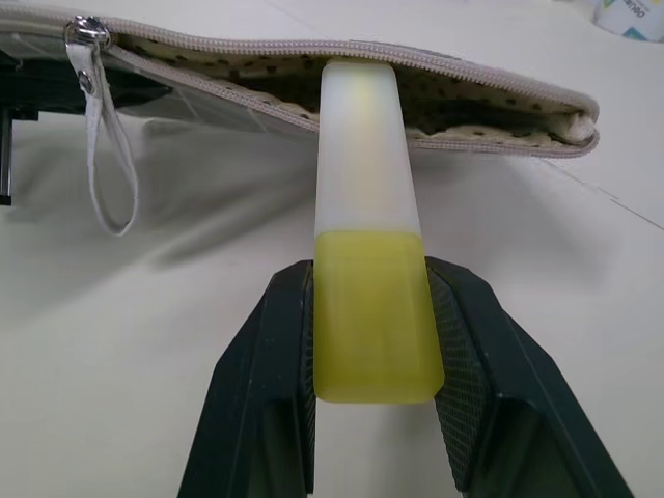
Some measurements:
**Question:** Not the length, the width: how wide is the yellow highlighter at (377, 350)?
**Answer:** 2.4 cm

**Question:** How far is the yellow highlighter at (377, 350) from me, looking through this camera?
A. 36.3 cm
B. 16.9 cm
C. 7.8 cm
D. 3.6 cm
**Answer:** C.

